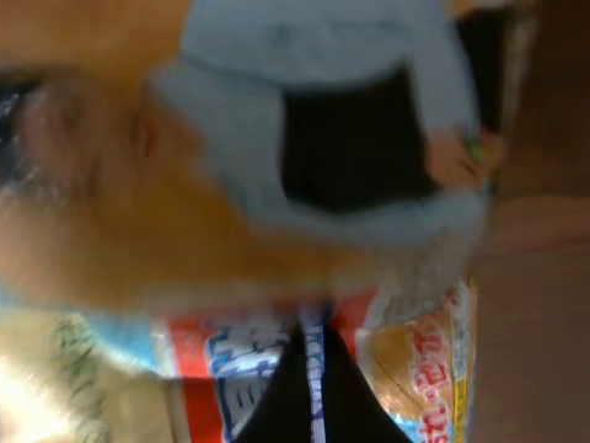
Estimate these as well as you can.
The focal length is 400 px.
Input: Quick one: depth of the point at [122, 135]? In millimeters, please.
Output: Estimated at 104 millimeters.
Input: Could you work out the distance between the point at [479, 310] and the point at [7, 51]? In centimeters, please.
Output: Around 14.6 centimeters.
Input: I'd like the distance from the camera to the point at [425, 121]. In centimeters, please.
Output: Maybe 10.3 centimeters.
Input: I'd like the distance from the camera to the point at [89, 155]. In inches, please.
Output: Estimated at 4.1 inches.
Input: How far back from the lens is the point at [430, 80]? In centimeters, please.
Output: About 10.0 centimeters.
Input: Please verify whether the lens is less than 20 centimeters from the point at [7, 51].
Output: yes
